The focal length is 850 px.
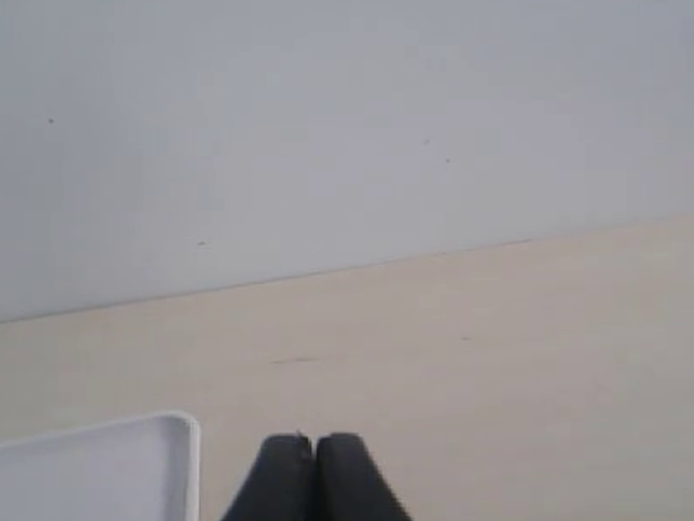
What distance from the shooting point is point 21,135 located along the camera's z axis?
0.658m

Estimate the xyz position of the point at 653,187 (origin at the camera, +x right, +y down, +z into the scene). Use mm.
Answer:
(247, -59, 706)

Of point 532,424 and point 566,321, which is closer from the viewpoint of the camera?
point 532,424

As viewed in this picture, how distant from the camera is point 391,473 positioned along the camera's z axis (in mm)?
469

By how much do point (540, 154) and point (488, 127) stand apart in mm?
49

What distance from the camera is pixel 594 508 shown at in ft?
1.402

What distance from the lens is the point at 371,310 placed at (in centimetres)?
64.9

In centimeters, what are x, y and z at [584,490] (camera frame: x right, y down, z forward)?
(11.9, 11.6, 44.0)

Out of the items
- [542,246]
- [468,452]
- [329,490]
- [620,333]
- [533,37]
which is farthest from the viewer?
[542,246]

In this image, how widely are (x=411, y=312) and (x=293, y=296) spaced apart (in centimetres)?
10.7

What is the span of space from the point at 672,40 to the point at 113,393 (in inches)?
19.01

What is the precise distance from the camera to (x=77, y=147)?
66.5 centimetres

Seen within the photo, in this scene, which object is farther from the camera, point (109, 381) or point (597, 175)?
point (597, 175)

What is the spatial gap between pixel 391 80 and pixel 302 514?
585 mm

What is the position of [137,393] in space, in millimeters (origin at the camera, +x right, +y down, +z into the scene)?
(-145, 92, 586)

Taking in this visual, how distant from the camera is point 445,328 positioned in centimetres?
60.8

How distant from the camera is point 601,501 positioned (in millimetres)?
432

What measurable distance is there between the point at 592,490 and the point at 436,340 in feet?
0.583

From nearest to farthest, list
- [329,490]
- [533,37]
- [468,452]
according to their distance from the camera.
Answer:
1. [329,490]
2. [468,452]
3. [533,37]

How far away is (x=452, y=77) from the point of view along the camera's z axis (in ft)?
2.149

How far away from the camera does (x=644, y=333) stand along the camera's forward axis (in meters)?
0.570

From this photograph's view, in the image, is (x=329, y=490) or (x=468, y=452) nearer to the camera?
(x=329, y=490)

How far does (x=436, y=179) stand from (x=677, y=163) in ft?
0.625
